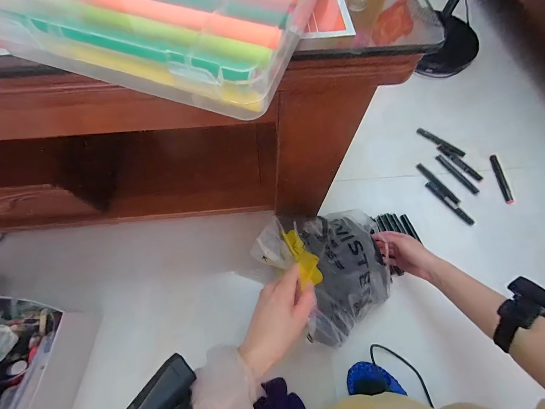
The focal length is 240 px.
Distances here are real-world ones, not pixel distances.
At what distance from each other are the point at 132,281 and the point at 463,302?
0.709m

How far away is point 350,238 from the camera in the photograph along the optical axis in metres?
0.455

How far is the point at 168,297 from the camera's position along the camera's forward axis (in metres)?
0.626

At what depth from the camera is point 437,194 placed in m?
0.684

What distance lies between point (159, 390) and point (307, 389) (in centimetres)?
39.7

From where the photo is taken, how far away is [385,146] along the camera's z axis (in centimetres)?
73.1

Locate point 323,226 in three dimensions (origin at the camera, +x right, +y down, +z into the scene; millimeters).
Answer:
(95, 42, 461)

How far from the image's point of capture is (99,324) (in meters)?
0.550

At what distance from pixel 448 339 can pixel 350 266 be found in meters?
0.400

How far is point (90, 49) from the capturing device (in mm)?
131

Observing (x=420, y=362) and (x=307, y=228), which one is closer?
(x=307, y=228)

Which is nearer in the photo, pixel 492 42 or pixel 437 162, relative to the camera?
pixel 437 162

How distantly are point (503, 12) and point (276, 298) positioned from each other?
1299 millimetres

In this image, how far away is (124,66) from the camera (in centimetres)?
13.1

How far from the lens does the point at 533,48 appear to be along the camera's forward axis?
2.735 ft

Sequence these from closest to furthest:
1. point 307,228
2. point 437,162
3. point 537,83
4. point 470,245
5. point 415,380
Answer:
point 307,228 → point 415,380 → point 470,245 → point 437,162 → point 537,83

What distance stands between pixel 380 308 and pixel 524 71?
3.350 ft

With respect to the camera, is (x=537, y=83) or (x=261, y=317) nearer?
(x=261, y=317)

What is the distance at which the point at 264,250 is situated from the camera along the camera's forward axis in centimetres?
39.7

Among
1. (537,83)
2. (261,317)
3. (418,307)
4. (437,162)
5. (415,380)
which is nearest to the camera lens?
(261,317)

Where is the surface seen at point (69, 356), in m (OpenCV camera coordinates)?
(-0.391, 0.293, 0.472)

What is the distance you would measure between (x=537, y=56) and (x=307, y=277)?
114.9cm

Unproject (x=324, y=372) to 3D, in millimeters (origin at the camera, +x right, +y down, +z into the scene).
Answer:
(112, 364, 528)
